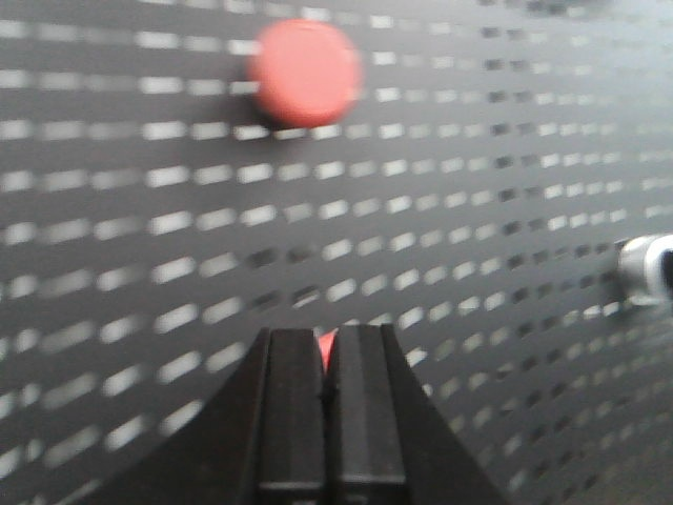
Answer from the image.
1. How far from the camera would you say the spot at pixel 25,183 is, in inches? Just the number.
6.4
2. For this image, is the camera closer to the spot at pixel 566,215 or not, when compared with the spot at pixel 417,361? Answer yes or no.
no
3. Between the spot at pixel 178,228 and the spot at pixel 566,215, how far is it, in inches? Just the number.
7.8
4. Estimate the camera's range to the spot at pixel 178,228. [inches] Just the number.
7.1
